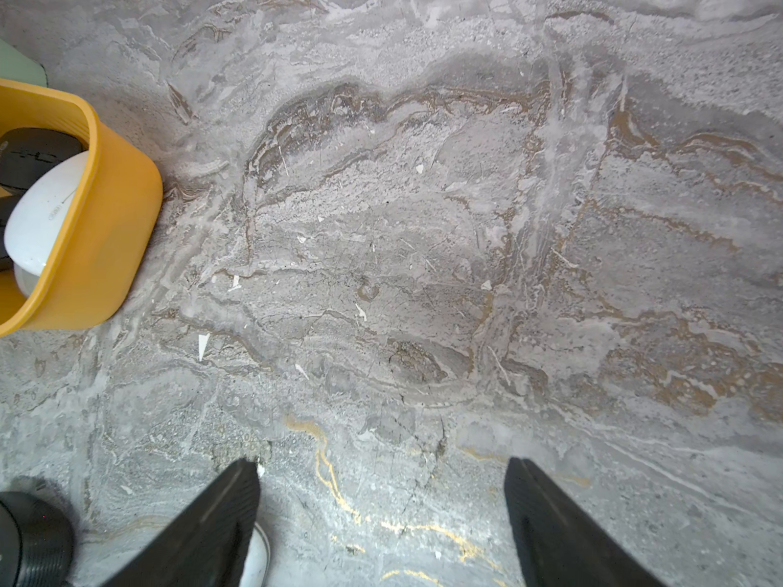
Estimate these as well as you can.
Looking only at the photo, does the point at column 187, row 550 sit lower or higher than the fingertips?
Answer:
In the photo, the point at column 187, row 550 appears lower than the fingertips.
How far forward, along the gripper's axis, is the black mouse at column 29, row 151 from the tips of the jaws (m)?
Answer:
Still 0.243 metres.
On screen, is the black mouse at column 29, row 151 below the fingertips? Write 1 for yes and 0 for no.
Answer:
0.
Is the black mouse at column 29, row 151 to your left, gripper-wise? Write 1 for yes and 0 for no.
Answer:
1
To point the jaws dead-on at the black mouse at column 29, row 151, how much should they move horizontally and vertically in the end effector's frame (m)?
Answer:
The gripper should go 0.314 metres to the left and 0.060 metres up.
